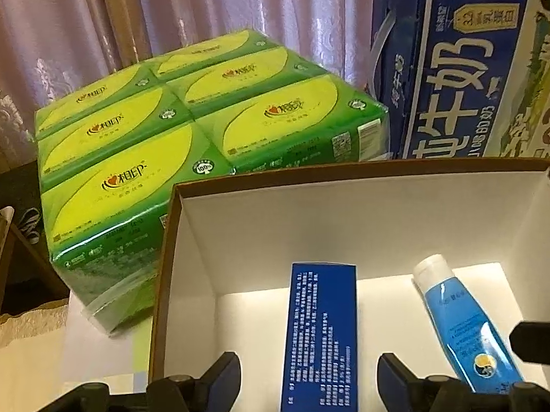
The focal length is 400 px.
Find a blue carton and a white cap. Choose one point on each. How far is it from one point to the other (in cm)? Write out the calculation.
Blue carton: pixel (319, 357), depth ≈ 20.6 cm
White cap: pixel (432, 271), depth ≈ 28.5 cm
Difference in the image plane ≈ 9.7 cm
Depth difference = 28.5 - 20.6 = 7.9 cm
Distance = √(difference in the image plane² + depth difference²) = √(9.7² + 7.9²) = 12.5 cm
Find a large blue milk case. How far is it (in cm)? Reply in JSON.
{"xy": [505, 76], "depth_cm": 27.6}
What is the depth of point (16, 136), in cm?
108.2
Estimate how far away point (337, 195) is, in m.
0.23
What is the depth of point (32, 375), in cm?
53.9
